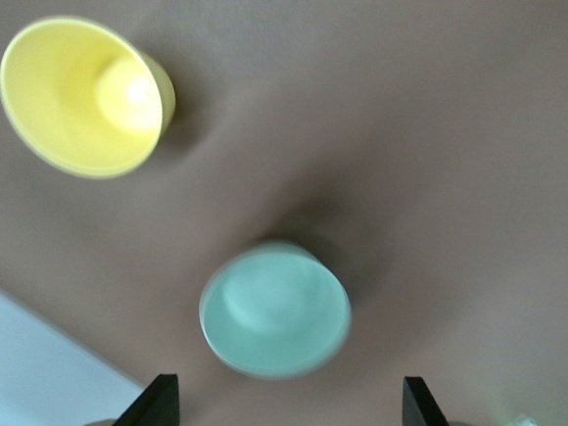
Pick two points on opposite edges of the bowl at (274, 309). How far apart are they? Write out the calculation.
Real span: about 11.3 cm
Edge pixels: (217, 355), (331, 273)
Span in pixels = sqrt((331 - 217)^2 + (355 - 273)^2) = 140 px
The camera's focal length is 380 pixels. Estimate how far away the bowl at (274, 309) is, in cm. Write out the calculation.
Distance from the camera = focal length * real span / span in pixels = 380 * 11.3 / 140 = 30.7 cm
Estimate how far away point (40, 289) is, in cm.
31.1
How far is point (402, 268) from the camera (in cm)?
34.3
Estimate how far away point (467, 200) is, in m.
0.319
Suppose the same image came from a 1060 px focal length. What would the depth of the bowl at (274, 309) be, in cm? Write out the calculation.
Distance from the camera = focal length * real span / span in pixels = 1060 * 11.3 / 140 = 85.6 cm
